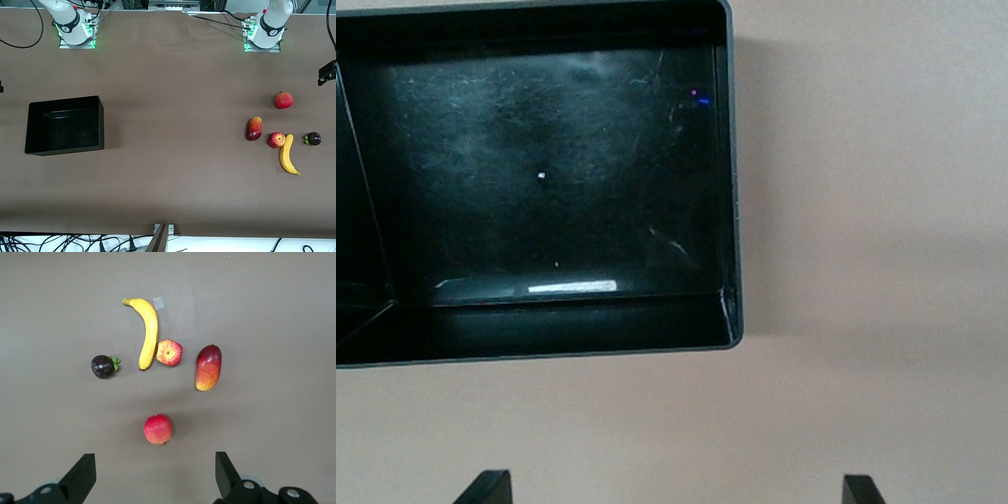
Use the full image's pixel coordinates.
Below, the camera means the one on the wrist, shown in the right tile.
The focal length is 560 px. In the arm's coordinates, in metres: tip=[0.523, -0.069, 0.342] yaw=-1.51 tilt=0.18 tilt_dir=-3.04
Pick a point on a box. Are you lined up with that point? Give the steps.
Box: pixel (731, 196)
Spot straight below the gripper: (699, 238)
Error right in the picture: about 0.025 m
Error up in the picture: about 0.049 m
Picture right, in the arm's axes = (cos(yaw), sin(yaw)) = (cos(-1.51), sin(-1.51)) = (0.061, -0.998)
Picture up, in the arm's axes = (-sin(yaw), cos(yaw)) = (0.998, 0.061)
Move = error right * picture right + error up * picture up = 0.025 * (0.061, -0.998) + 0.049 * (0.998, 0.061) = (0.050, -0.022) m
New position = tip + move = (0.523, -0.069) + (0.050, -0.022) = (0.573, -0.091) m
Distance to move = sqrt(0.050^2 + (-0.022)^2) = 0.055 m
Lined up (within 0.02 m)? 0.055 >= 0.02, so no
